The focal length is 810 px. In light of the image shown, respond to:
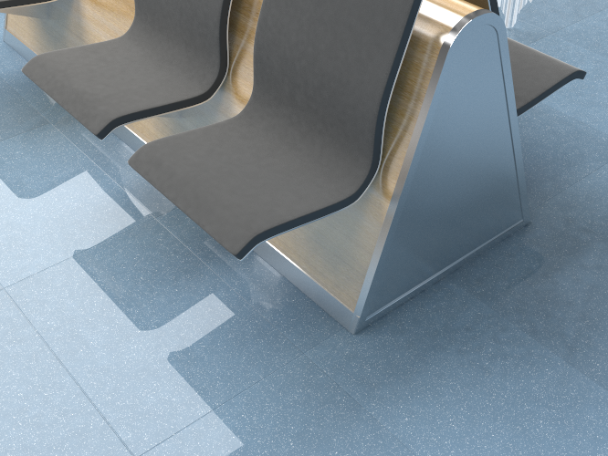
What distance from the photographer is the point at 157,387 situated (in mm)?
2018

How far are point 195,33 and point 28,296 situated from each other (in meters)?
0.90

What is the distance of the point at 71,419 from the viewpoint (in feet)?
6.40

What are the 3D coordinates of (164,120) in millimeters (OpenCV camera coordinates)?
(-457, -352, 2681)

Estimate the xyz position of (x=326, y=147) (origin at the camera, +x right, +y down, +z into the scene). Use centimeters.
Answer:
(6, -21, 207)

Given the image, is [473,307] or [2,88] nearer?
[473,307]

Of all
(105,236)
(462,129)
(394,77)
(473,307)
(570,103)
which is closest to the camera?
(394,77)

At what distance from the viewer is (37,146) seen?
2878 mm

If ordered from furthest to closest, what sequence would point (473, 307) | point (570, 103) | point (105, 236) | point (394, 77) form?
point (570, 103) → point (105, 236) → point (473, 307) → point (394, 77)

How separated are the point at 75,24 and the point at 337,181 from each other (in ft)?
5.03

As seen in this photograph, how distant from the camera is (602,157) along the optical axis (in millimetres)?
2744

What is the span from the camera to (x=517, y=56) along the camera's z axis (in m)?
2.46

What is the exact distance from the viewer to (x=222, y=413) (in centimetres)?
195

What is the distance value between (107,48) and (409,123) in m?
1.16

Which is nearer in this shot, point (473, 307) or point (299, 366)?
point (299, 366)

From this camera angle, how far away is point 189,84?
7.93 ft

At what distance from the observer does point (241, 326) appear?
2.17m

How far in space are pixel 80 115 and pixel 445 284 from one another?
1125 millimetres

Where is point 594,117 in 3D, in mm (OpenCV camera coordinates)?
(1070, -408, 2945)

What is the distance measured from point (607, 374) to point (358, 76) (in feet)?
3.18

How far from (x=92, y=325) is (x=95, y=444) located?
393 mm

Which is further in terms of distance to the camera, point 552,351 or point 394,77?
point 552,351

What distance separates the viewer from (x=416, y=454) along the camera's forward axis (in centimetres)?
184
